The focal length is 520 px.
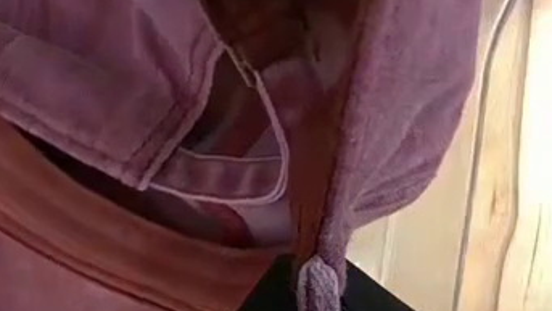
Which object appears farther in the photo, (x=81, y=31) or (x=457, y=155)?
(x=457, y=155)

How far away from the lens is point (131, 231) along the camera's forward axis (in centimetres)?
16.2

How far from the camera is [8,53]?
0.521 feet

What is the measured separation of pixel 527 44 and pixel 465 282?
0.125 meters

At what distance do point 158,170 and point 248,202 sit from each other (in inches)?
1.12

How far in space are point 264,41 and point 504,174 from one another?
0.176m

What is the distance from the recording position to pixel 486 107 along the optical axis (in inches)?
10.68

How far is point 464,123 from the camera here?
0.272m

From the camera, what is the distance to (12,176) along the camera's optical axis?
0.535 feet

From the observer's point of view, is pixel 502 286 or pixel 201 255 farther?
pixel 502 286

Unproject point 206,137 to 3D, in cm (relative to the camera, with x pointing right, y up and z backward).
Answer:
(-2.1, 0.5, -15.7)

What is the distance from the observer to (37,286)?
173 mm

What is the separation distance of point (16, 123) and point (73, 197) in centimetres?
2.8

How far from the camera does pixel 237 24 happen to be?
0.148 metres

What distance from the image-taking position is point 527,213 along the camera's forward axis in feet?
0.880

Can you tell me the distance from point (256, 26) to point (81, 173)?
0.071 meters

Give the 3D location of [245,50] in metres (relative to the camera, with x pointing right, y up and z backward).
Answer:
(-0.008, 0.029, -0.147)

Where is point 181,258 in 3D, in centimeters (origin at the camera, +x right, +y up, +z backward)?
(-2.9, -3.2, -16.0)

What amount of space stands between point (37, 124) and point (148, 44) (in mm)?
41

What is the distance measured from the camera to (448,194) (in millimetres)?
270

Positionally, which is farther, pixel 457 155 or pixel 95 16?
pixel 457 155
